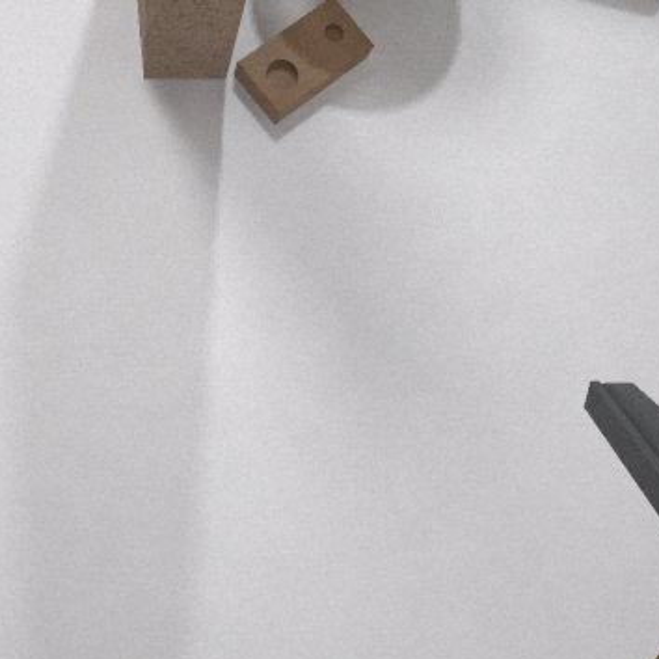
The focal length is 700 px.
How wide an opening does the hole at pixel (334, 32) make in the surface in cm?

1cm.

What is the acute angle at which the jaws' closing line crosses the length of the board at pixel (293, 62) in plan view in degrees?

40°.

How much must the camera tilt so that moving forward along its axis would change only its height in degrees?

18°.

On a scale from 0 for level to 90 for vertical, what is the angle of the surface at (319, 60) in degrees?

0°.

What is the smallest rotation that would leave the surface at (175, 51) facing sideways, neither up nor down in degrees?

0°.

